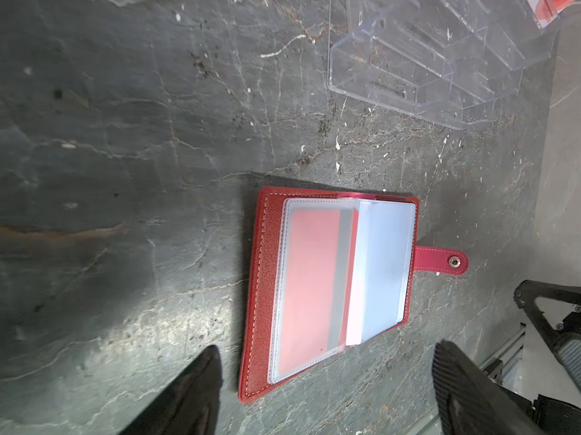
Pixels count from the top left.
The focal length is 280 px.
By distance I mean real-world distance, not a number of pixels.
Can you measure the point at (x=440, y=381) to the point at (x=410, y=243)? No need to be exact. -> ~15 cm
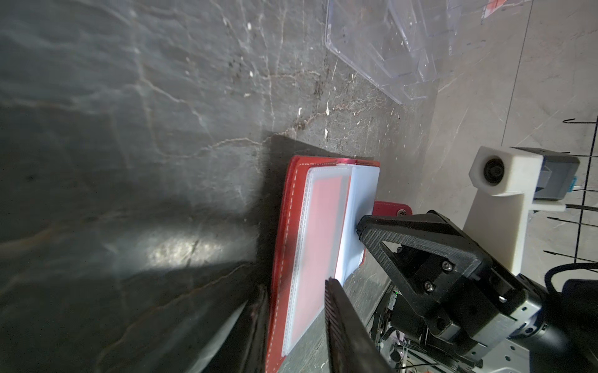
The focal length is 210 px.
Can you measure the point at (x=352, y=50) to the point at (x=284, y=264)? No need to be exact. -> ~13 cm
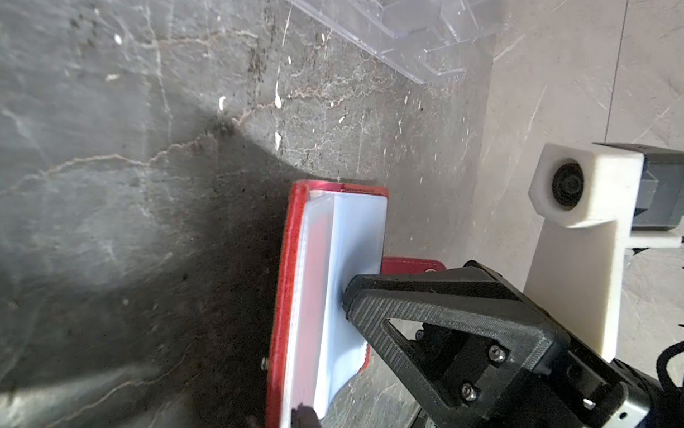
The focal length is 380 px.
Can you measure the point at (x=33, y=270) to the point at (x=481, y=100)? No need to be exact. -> ~65 cm
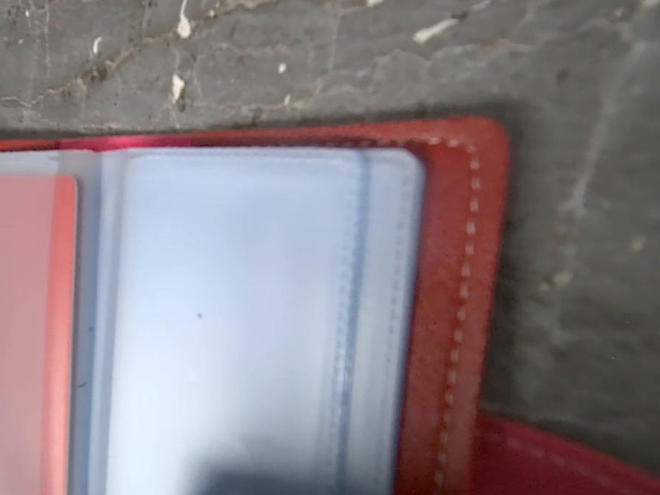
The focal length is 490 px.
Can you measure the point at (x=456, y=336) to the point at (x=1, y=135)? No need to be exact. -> ~13 cm
